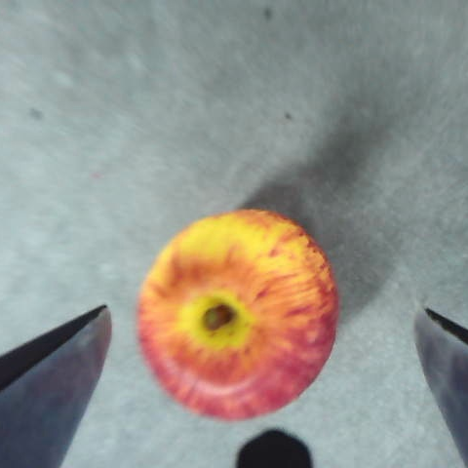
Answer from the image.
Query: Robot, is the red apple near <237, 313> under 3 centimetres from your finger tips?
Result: Yes.
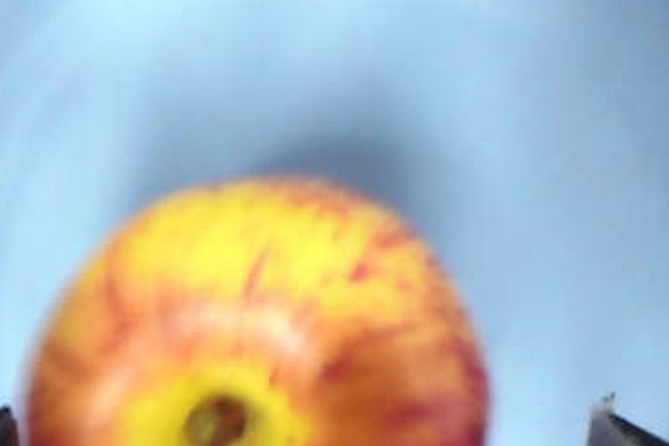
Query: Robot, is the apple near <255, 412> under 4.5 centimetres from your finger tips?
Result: Yes.
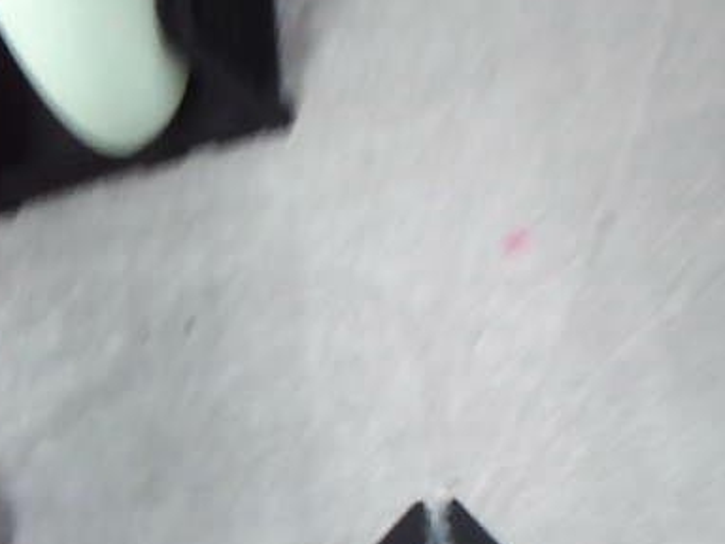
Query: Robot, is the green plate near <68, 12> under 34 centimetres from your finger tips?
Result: Yes.
